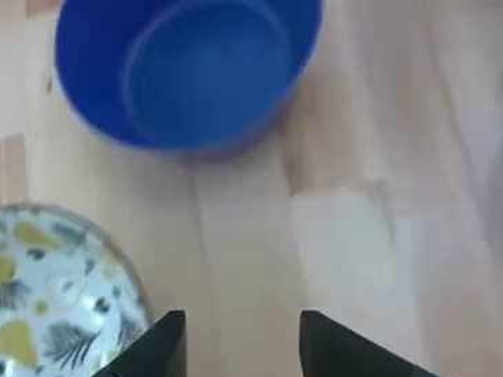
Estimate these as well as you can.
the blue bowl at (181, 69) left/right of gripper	Left
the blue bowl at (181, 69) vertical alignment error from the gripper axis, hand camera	2.4 inches up
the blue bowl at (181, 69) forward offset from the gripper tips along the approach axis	5.9 inches
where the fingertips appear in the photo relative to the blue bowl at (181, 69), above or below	Below
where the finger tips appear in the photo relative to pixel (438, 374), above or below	Above
